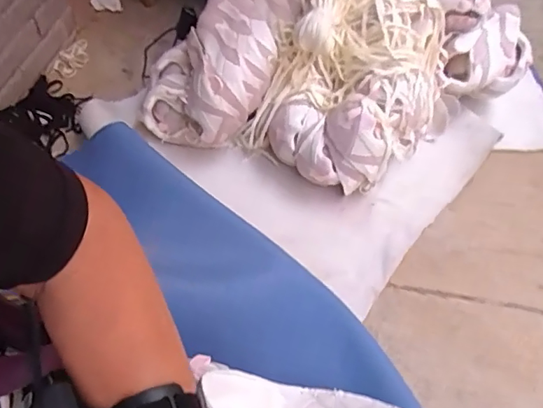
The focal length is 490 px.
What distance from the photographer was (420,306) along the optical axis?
956 mm

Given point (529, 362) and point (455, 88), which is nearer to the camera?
point (529, 362)

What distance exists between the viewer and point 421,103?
1.094 metres

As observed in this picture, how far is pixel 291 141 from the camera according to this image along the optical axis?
1.067m

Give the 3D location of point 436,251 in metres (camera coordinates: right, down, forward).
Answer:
(0.330, 0.101, 1.039)

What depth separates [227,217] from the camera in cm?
95.9

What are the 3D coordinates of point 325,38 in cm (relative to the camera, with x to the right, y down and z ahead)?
(10.3, -32.7, 105.1)

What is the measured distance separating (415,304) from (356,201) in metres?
0.255

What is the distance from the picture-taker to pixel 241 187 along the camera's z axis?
3.639 feet

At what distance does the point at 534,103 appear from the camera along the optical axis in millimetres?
1399

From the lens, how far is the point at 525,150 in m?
1.302

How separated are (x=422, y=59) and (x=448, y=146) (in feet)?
0.743

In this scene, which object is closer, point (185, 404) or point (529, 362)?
point (185, 404)

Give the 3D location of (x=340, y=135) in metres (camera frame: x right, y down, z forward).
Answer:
(0.130, -0.130, 1.006)

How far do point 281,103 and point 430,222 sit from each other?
1.330 feet

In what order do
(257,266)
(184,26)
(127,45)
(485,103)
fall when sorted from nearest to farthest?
1. (257,266)
2. (184,26)
3. (485,103)
4. (127,45)

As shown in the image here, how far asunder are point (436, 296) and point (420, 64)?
47.0 centimetres

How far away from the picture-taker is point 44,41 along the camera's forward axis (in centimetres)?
128.3

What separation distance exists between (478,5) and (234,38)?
54.2cm

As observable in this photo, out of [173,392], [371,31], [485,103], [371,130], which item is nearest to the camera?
[173,392]

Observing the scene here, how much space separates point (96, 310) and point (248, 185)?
85.0 centimetres

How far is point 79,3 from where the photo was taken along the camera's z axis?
1475 millimetres

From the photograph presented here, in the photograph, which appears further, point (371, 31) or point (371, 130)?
point (371, 31)
